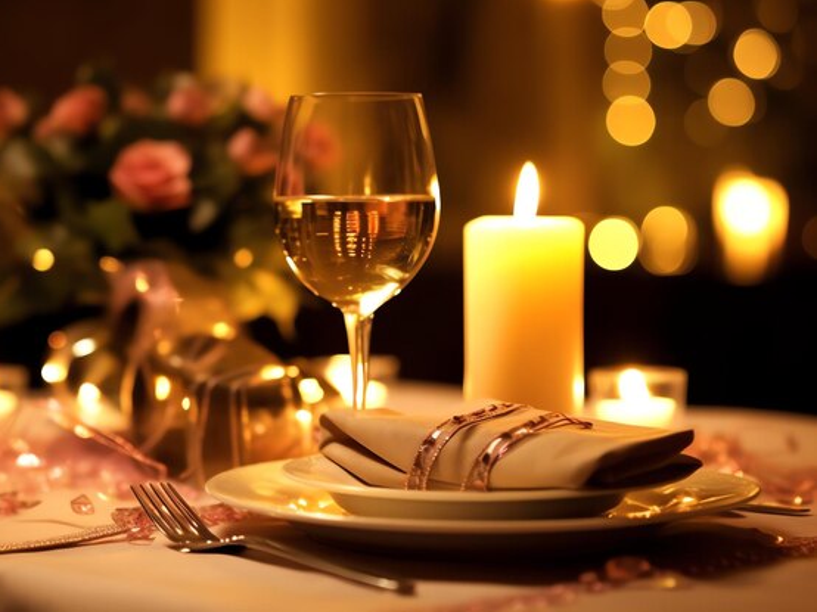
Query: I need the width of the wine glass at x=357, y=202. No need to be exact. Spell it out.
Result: nine centimetres
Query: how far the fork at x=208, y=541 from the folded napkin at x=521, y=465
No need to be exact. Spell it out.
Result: sixteen centimetres
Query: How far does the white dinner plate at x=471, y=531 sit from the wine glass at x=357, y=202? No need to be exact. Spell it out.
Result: twenty-two centimetres
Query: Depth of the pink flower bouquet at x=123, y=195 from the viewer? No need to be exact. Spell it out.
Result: one hundred fifty-five centimetres
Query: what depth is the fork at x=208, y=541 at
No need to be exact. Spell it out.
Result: one hundred centimetres
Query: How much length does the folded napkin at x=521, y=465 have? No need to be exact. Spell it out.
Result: eighteen centimetres
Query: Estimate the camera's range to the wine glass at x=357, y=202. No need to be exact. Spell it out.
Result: one hundred eight centimetres
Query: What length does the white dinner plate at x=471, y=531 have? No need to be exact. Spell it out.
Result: twenty-six centimetres
